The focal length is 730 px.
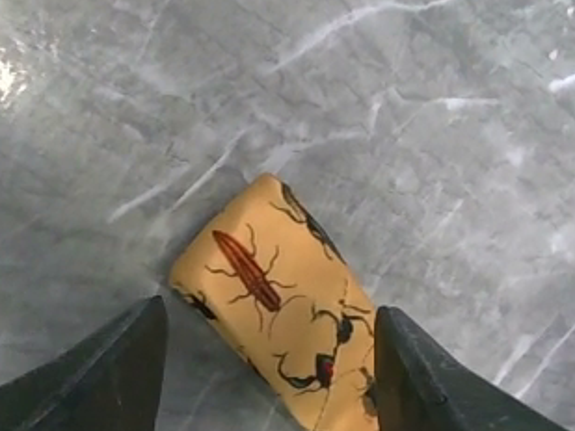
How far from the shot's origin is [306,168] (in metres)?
0.203

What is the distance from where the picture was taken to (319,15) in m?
0.199

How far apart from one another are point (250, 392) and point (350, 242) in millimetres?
52

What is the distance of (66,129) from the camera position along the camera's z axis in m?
0.172

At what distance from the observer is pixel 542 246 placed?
0.811ft

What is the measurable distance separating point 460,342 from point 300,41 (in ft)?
0.360

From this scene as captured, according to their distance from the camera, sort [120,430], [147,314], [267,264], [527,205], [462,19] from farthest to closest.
[527,205], [462,19], [267,264], [147,314], [120,430]

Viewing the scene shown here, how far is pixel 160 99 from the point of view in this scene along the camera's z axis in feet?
0.597

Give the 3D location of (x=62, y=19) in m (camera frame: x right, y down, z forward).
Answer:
(-0.052, -0.045, 0.169)

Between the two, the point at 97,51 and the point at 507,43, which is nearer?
the point at 97,51

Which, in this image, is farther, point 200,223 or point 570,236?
point 570,236

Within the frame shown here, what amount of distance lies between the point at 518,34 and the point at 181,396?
0.152m

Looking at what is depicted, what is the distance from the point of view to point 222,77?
188 millimetres

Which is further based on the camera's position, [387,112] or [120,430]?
[387,112]

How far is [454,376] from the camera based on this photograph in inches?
4.01

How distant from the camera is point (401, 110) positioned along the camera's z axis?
0.215 metres

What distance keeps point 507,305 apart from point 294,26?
0.387 feet

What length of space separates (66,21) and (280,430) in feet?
0.406

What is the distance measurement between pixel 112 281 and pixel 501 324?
13.2cm

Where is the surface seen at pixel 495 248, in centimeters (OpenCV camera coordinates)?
(6.8, 1.1, 23.8)

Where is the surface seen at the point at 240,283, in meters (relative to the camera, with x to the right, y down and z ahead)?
(-0.011, 0.016, 0.171)

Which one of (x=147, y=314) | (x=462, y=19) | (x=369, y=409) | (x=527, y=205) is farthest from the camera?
(x=527, y=205)

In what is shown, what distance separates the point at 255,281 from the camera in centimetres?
17.2
